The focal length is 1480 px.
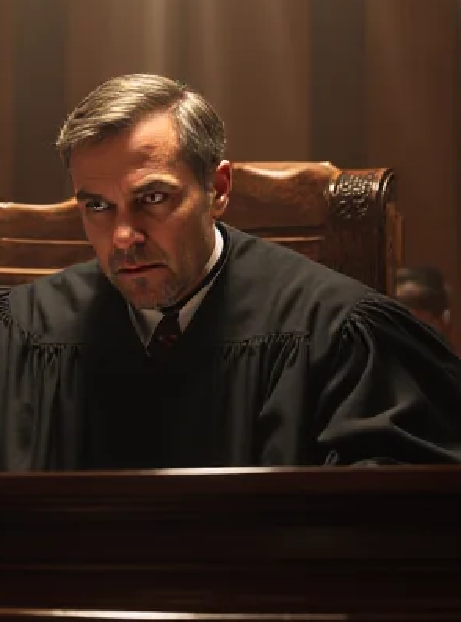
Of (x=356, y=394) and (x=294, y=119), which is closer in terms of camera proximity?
(x=356, y=394)

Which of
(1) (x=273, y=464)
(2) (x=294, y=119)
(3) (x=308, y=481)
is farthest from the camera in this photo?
(2) (x=294, y=119)

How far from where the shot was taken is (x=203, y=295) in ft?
11.3

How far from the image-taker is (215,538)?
1.90m

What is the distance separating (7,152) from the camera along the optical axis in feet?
26.6

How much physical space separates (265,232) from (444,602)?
2.19 meters

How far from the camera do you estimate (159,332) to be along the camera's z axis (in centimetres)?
338

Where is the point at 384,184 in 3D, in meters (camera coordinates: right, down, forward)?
(0.37, -0.31, 3.62)

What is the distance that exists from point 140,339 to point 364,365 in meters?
0.54

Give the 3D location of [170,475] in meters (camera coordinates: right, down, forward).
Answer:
(-0.08, 0.21, 1.90)

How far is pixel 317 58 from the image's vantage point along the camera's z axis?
800cm

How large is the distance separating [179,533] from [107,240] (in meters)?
1.53

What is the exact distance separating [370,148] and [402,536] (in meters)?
6.19

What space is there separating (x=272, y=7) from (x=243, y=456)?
5.26 metres

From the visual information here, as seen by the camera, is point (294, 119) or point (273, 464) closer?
point (273, 464)

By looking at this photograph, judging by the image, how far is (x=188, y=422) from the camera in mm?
3237

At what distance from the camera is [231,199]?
390 cm

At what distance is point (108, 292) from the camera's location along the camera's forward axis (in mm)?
3513

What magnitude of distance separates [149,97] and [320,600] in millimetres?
1784

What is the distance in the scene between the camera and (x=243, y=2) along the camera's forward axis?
8062 millimetres

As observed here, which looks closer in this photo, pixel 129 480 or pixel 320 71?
pixel 129 480

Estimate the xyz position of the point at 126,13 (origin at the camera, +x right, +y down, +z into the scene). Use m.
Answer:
(-0.58, -1.64, 8.17)

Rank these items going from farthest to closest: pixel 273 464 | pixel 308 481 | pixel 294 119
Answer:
pixel 294 119
pixel 273 464
pixel 308 481
